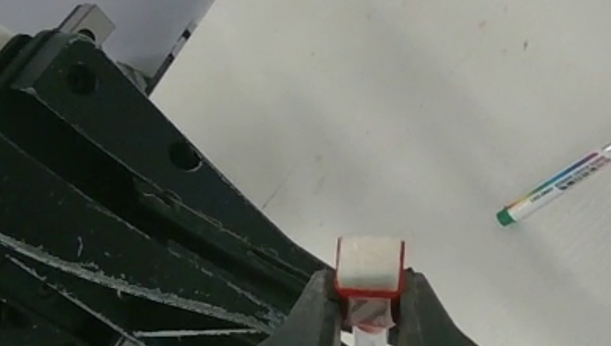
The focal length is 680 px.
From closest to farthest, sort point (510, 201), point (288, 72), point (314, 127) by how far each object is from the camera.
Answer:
point (510, 201) → point (314, 127) → point (288, 72)

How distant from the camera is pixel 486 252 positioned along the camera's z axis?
366 mm

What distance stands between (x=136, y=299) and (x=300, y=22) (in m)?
0.360

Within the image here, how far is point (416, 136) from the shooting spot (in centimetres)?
42.0

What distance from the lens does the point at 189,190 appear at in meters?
0.188

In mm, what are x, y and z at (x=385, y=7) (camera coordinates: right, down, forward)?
(56, -114, 466)

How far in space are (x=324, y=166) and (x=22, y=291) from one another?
296 millimetres

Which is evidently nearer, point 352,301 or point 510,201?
point 352,301

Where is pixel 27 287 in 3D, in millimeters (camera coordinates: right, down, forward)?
(-75, 31, 191)

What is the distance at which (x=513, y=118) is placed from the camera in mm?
374

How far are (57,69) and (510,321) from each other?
0.862ft

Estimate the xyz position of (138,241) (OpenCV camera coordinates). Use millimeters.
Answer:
(-43, 18, 180)

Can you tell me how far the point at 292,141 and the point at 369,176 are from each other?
8.2 centimetres

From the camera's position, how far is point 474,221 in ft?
1.235

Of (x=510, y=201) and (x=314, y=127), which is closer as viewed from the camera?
(x=510, y=201)

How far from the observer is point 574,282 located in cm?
32.7

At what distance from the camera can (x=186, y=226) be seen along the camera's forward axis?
0.611 feet

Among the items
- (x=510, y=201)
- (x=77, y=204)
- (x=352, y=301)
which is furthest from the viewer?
(x=510, y=201)

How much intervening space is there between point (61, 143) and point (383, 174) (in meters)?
0.274

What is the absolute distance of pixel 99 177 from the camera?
0.185 metres

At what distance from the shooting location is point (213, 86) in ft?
1.914

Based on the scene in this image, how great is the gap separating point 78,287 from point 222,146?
368 millimetres

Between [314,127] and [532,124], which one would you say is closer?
[532,124]
